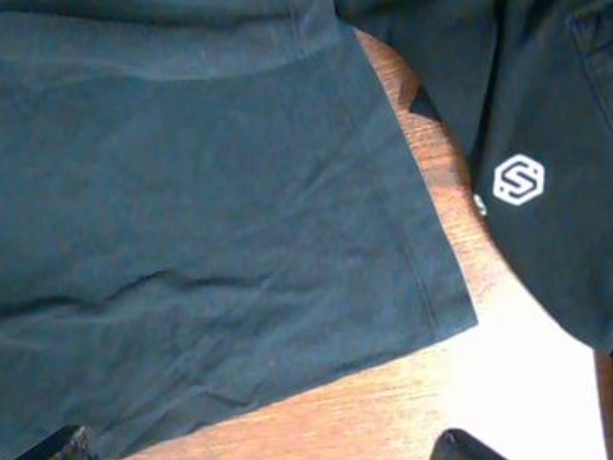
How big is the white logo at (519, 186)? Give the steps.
True size ≈ 2.4 cm
Edge pixels: (519, 155), (519, 205)
Size in pixels = 205 - 155 = 50 px
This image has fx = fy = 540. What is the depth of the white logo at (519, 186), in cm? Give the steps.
Distance = focal length · true size / size in pixels = 540 · 2.4 / 50 = 25.9 cm
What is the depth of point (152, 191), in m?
0.318
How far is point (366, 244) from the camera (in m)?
0.297
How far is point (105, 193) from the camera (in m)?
0.324
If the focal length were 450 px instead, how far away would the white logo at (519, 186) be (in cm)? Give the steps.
Distance = focal length · true size / size in pixels = 450 · 2.4 / 50 = 21.6 cm
